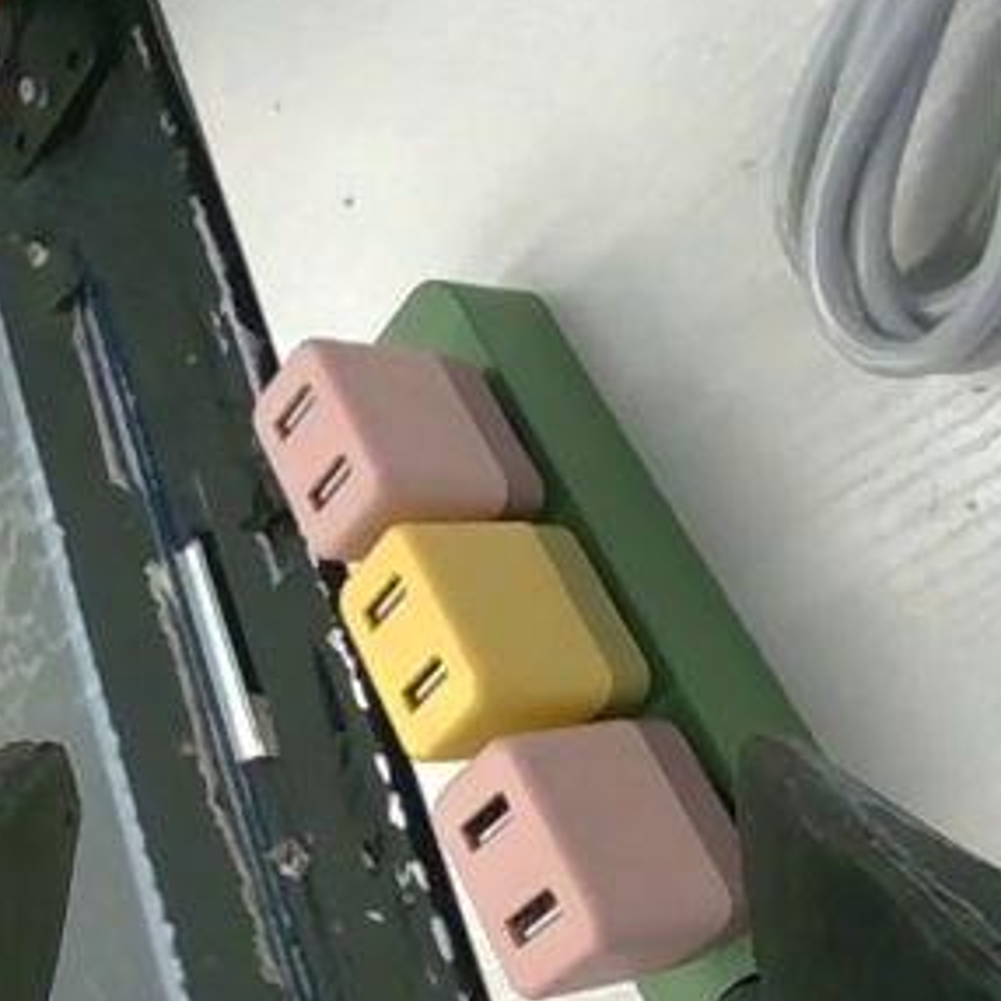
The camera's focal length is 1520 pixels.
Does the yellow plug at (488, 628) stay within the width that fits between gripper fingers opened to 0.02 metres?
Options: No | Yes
No
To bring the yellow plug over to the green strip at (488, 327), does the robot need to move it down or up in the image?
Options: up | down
up
